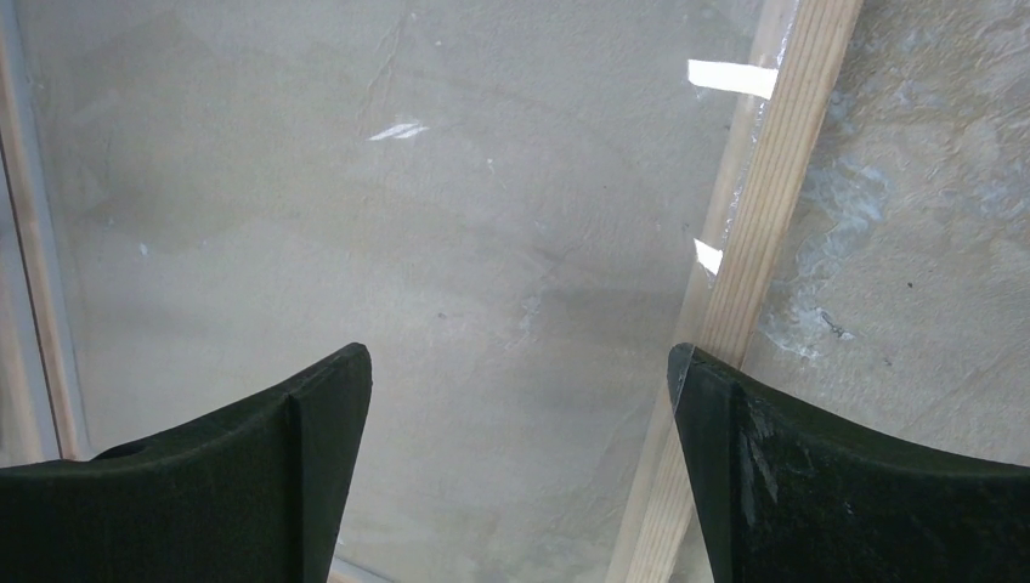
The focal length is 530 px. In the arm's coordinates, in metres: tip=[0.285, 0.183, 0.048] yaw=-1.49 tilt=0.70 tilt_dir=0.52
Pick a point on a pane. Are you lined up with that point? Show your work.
Pane: pixel (406, 176)
Where the gripper would land, going straight down: (558, 315)
Offset right in the image ≈ -0.056 m
Offset up in the image ≈ 0.048 m
Image right, in the arm's axes = (cos(yaw), sin(yaw)) = (cos(-1.49), sin(-1.49)) = (0.081, -0.997)
Image up, in the arm's axes = (-sin(yaw), cos(yaw)) = (0.997, 0.081)
Move = offset right × image right + offset up × image up = -0.056 × (0.081, -0.997) + 0.048 × (0.997, 0.081) = (0.043, 0.060) m
New position = tip + move = (0.285, 0.183) + (0.043, 0.060) = (0.328, 0.243) m
Distance to move = √(0.043² + 0.060²) = 0.074 m
Lined up (within 0.02 m)? 0.074 ≥ 0.02, so no
